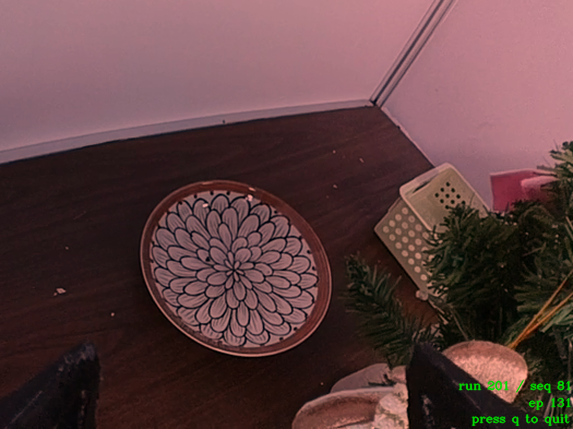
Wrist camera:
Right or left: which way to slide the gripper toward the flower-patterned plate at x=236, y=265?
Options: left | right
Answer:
left
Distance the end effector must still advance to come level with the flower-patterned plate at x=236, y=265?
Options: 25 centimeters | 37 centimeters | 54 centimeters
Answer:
25 centimeters
